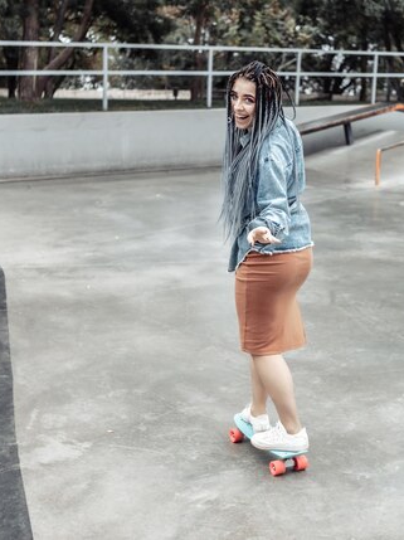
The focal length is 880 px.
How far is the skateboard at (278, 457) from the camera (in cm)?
408.6
